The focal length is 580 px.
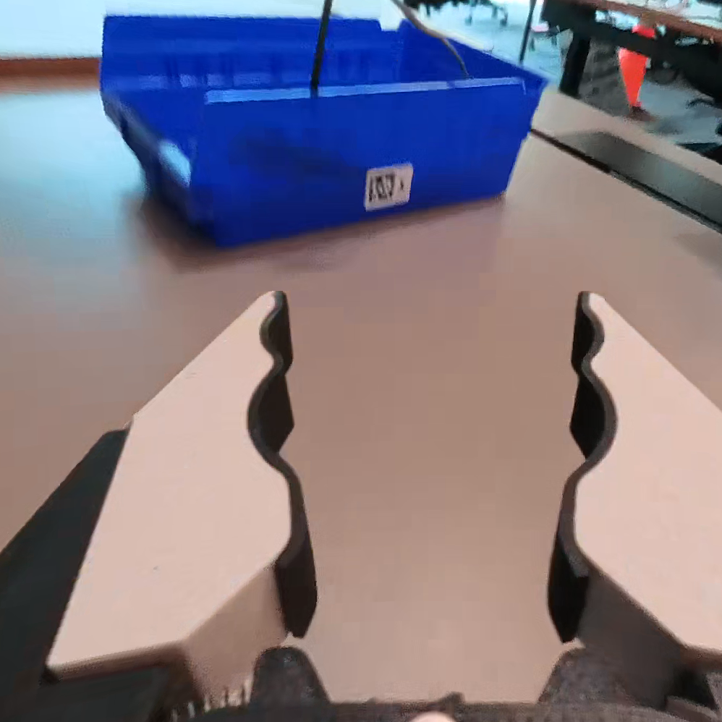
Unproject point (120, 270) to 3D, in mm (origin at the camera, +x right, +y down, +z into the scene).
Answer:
(-144, -58, 382)

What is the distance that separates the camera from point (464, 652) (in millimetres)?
207

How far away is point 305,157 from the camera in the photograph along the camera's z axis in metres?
0.387

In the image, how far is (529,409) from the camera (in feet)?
0.993

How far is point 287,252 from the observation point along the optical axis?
1.349ft

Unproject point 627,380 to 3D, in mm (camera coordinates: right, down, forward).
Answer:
(46, 3, 95)

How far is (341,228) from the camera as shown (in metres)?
0.442

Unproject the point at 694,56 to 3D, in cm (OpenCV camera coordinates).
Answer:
(102.7, -93.7, 162.9)

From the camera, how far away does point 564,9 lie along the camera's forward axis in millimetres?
1994

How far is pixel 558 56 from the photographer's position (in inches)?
173.87

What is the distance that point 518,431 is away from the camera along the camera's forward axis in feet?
0.951

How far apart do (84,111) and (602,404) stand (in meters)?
0.625

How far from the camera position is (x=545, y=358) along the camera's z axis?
0.336 m
